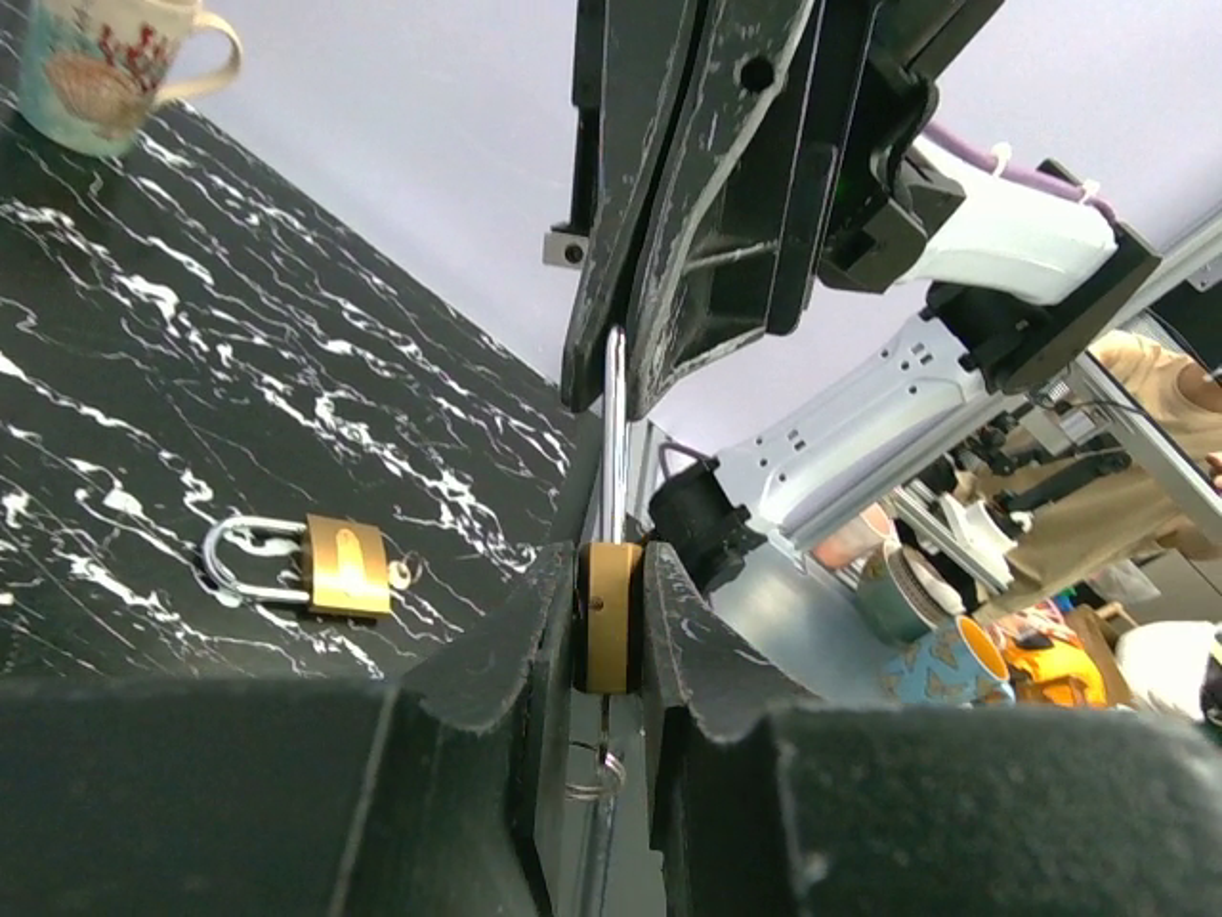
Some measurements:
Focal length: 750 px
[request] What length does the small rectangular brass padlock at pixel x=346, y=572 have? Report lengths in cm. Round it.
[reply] about 11 centimetres
